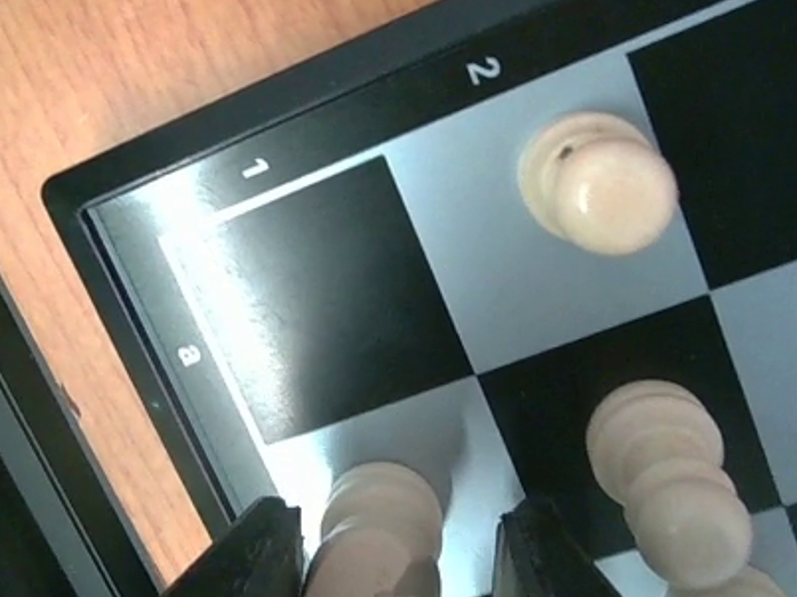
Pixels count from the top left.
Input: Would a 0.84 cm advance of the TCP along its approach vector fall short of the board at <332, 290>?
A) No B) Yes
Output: B
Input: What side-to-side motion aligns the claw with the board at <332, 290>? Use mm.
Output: left 10 mm
